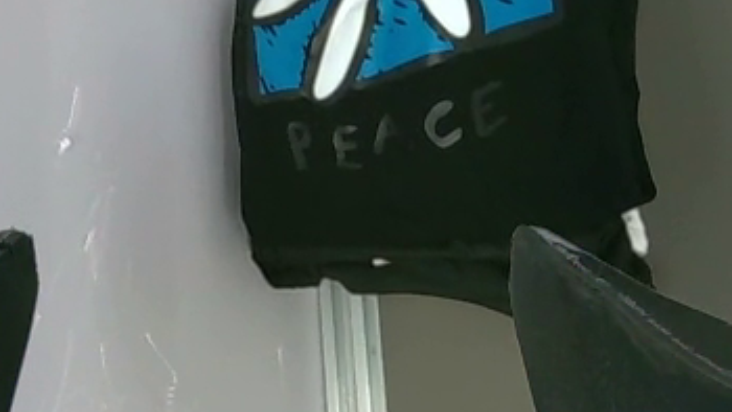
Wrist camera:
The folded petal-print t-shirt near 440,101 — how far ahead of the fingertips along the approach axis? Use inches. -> 8.7 inches
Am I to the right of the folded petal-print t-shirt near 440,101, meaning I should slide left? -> no
